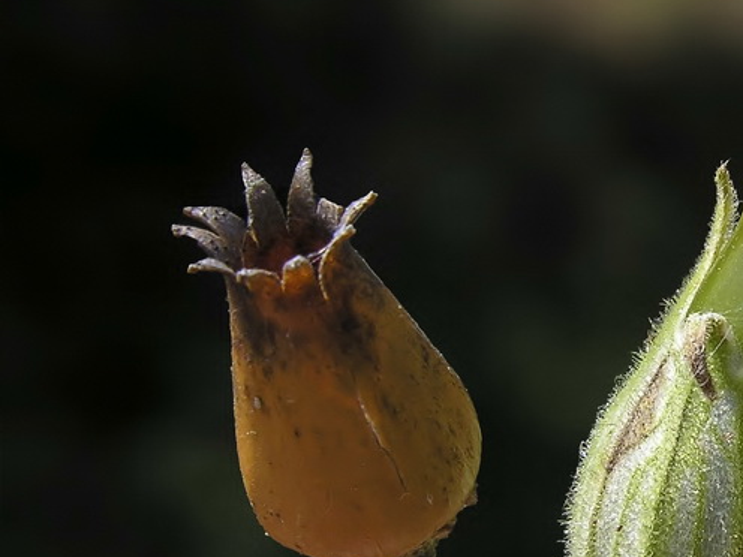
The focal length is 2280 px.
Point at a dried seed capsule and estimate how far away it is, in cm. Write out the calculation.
Position in the image: (334, 382)
Edge pixels: (244, 166), (400, 556)
Apparent size = √((400 - 244)² + (556 - 166)²) = 420 px
Actual size ≈ 1.6 cm
Depth = focal length · actual size / apparent size = 2280 · 1.6 / 420 = 8.7 cm
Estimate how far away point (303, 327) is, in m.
0.085
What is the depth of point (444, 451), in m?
0.089
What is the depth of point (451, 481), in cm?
9.0
